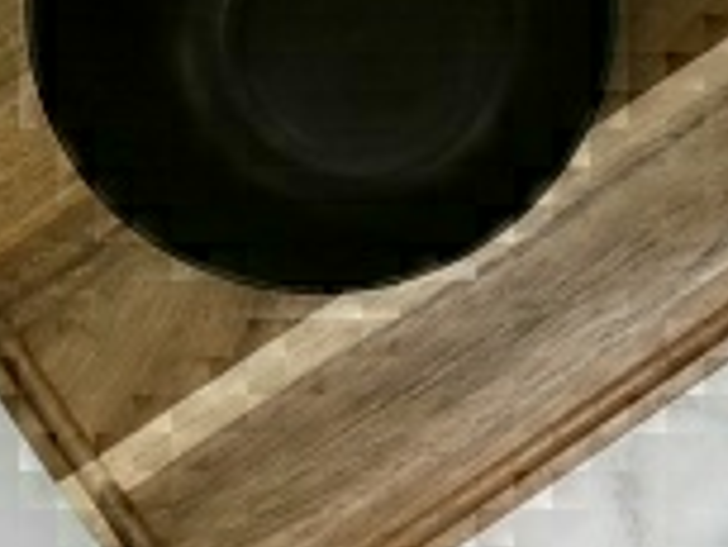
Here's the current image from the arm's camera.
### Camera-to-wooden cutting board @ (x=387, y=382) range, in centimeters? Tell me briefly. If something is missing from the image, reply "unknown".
It's about 49.3 cm away.

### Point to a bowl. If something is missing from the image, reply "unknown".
(x=321, y=2)

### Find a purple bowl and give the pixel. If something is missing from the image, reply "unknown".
unknown

